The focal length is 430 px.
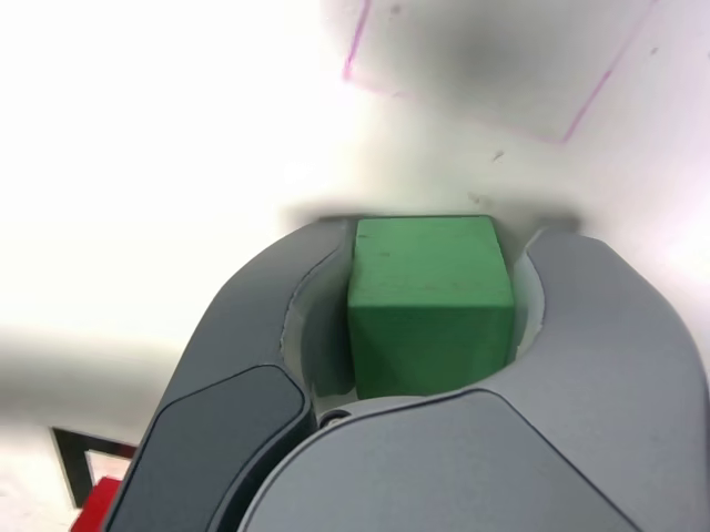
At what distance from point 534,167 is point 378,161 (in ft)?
0.146

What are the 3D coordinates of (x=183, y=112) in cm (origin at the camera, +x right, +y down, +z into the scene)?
(-4.9, -4.5, 12.5)

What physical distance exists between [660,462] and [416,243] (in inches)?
3.11

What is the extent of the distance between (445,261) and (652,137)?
0.214ft

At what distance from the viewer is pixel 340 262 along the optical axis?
0.346 ft

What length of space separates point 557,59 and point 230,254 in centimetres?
11.5

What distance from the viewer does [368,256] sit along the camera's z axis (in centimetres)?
11.8

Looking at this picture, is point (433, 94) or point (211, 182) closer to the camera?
point (433, 94)

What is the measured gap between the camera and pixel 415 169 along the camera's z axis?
12.8 centimetres

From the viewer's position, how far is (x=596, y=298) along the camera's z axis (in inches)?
3.03

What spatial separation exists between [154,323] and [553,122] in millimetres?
162

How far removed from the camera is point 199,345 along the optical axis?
8.2cm

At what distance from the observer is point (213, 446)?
64 millimetres

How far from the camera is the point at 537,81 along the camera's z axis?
110 millimetres

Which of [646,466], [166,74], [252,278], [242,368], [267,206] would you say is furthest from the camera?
[267,206]

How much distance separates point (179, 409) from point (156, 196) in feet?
0.307

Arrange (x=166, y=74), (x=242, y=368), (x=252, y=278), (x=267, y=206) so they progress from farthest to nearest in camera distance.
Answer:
(x=267, y=206)
(x=166, y=74)
(x=252, y=278)
(x=242, y=368)

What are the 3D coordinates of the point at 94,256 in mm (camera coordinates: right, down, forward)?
(-96, -4, 161)

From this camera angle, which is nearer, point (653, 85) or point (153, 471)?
point (153, 471)

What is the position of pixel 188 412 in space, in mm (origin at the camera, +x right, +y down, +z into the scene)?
(-26, 24, 70)

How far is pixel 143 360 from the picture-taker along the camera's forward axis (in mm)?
195

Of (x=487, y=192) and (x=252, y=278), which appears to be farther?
(x=487, y=192)

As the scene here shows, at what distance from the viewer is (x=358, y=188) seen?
0.437ft
